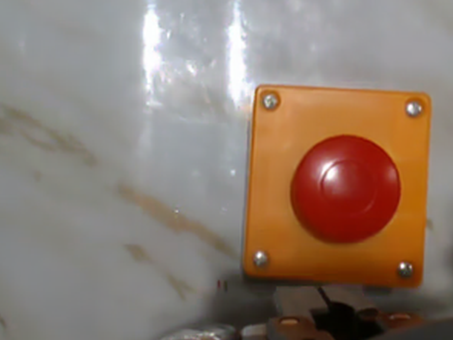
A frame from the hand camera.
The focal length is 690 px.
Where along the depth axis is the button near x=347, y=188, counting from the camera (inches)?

Approx. 10 in.

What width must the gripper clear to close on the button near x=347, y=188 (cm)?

Approx. 4 cm.

